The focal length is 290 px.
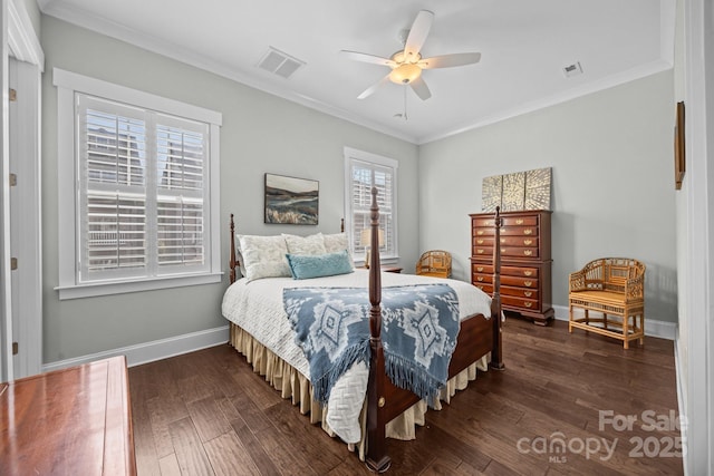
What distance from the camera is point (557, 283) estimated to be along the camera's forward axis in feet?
12.9

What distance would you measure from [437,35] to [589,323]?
145 inches

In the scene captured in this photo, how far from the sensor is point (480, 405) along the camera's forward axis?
1980mm

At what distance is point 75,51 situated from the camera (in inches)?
94.3

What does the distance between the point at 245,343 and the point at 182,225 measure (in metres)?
1.35

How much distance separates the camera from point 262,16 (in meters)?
2.45

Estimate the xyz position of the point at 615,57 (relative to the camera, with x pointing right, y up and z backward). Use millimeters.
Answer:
(2697, 1887, -3027)

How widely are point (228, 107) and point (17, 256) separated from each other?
86.5 inches

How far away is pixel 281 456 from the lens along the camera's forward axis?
155 cm

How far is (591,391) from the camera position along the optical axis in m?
2.12

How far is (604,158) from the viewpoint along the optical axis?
11.6ft

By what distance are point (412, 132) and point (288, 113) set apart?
239cm

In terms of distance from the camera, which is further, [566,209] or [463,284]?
[566,209]

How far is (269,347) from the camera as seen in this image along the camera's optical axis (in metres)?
2.11

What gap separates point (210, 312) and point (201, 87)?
238 centimetres

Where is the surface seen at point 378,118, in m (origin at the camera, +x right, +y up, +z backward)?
(0.34, 1.89, -4.59)

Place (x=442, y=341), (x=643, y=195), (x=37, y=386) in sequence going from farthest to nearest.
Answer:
(x=643, y=195), (x=442, y=341), (x=37, y=386)

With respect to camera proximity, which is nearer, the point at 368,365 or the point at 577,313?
the point at 368,365

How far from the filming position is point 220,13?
243cm

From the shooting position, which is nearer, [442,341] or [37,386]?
[37,386]

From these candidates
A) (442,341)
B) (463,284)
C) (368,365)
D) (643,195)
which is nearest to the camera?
(368,365)

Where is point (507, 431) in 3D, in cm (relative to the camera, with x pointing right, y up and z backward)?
(89, -115, -171)

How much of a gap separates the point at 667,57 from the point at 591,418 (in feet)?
11.9
